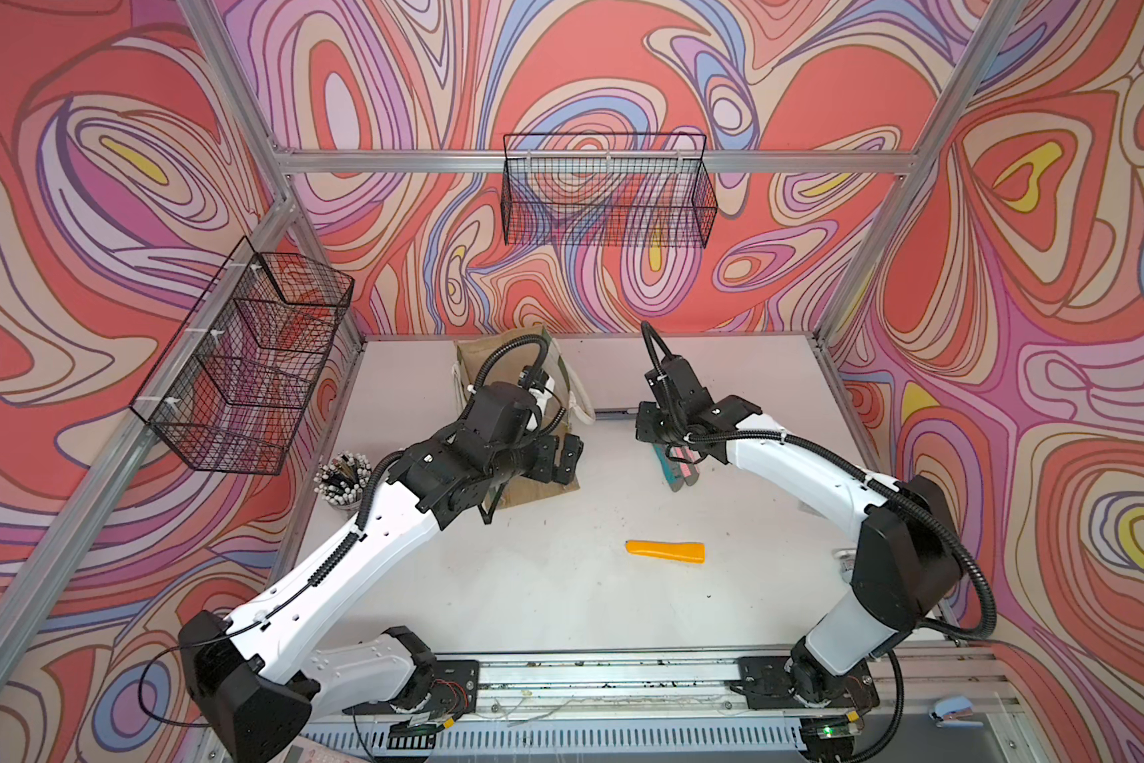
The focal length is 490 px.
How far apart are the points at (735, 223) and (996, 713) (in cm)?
93.5
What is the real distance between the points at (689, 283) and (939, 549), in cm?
78.6
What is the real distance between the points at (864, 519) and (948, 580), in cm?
10.8
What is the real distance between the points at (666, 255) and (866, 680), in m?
0.86
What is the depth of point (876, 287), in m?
1.06
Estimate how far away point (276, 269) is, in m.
0.95
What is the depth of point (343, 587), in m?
0.42
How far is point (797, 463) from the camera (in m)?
0.54
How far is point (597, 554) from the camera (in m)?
0.89
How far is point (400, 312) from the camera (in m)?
1.21
